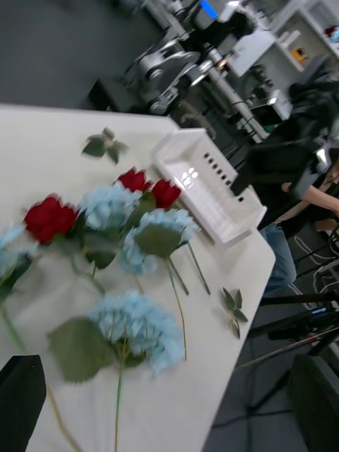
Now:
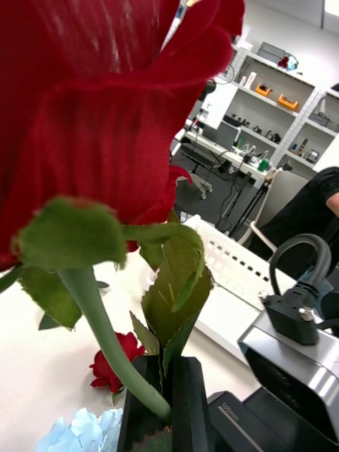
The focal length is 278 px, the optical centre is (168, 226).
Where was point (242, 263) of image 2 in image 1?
[223, 176]
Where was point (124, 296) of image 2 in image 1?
[137, 161]
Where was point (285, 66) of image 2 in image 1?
[330, 36]
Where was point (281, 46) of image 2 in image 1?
[335, 12]
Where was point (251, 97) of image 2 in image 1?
[284, 58]
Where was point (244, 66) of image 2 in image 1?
[291, 20]
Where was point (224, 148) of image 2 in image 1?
[241, 98]
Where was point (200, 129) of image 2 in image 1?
[225, 72]
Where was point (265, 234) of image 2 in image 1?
hidden
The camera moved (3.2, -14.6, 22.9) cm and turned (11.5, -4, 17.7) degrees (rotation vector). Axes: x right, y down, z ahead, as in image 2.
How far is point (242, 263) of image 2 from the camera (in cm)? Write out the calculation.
In image 1: (223, 176)
Lens distortion: small
With the camera's turn undone = (223, 176) rotated by (-11.5, 4, -17.7) degrees = (233, 214)
Shift in y = 214 − 263 = -49 px
Pixels from centre = 214 − 226 = -12 px
Depth = (focal length × move down − pixels from centre × move ahead) / shift = (278 × (-14.6) − (-12) × 22.9) / (-49) = (-4058.8 − (-274.8)) / (-49) = -3784 / (-49) = 77.2 cm
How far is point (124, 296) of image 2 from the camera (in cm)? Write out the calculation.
In image 1: (137, 161)
Lens distortion: small
With the camera's turn undone = (137, 161) rotated by (-11.5, 4, -17.7) degrees = (147, 226)
Shift in y = 226 − 296 = -70 px
Pixels from centre = 226 − 226 = 0 px
Depth = (focal length × move down − pixels from centre × move ahead) / shift = (278 × (-14.6) − 0 × 22.9) / (-70) = (-4058.8 − 0) / (-70) = -4058.8 / (-70) = 58.0 cm
